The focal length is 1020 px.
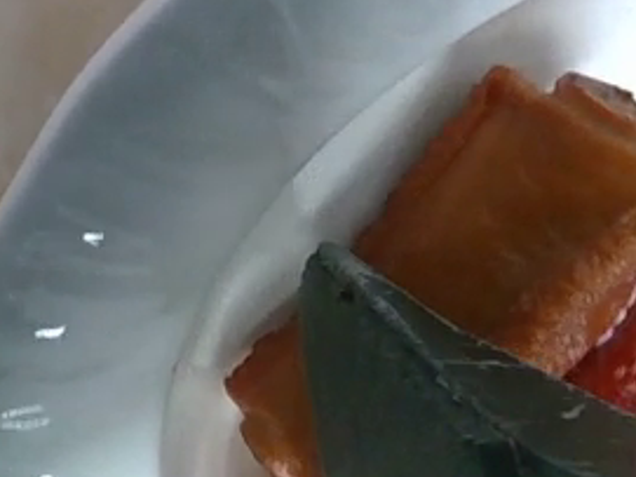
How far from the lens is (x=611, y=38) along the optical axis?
14.5 cm

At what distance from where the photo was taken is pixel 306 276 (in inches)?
5.91

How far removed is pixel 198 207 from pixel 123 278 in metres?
0.012

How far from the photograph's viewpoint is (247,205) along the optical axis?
0.399ft

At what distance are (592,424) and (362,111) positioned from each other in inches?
2.05

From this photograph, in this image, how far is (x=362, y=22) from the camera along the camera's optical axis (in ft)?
0.369

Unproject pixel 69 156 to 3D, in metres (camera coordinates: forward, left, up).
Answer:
(0.104, 0.026, 0.008)

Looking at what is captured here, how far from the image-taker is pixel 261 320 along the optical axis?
14.7 centimetres

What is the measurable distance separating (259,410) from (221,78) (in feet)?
0.190

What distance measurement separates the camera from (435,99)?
0.451ft

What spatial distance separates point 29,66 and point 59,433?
5.1 cm

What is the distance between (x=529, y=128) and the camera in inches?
5.41

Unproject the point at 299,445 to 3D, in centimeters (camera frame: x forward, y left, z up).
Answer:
(14.8, 0.3, -2.9)

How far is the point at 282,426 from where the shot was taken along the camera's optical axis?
0.484ft

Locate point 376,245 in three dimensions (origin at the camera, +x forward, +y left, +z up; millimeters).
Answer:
(145, -7, -1)

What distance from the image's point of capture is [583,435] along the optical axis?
8.8cm

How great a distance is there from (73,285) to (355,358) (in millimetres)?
34
